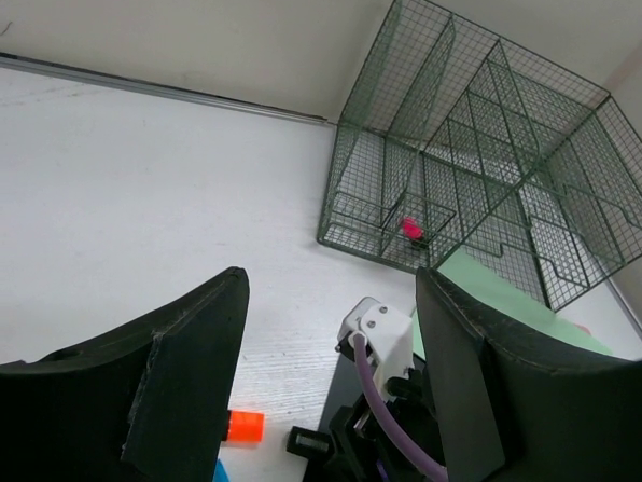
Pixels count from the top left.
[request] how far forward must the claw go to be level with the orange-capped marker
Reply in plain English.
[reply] 0.9in from the fingertips.
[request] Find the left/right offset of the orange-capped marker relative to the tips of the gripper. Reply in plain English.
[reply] Probably 3.5in to the left.
